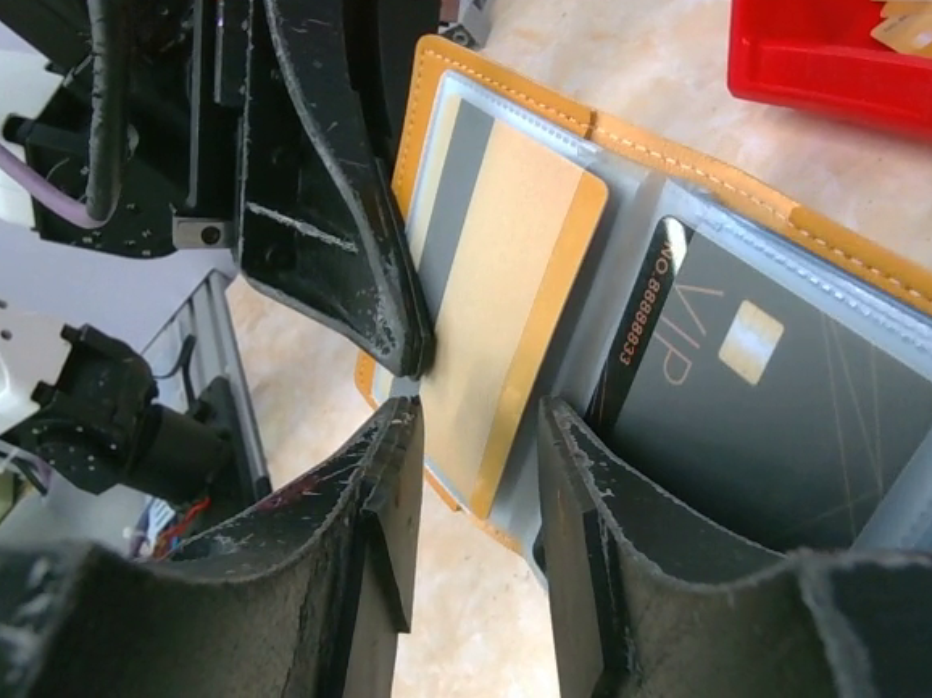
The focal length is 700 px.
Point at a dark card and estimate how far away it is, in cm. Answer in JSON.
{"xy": [763, 411], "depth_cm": 10.9}
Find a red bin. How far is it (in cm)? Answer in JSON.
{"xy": [810, 62], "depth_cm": 30.4}
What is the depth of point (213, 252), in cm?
77.2
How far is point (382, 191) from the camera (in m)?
0.180
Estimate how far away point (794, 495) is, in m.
0.106
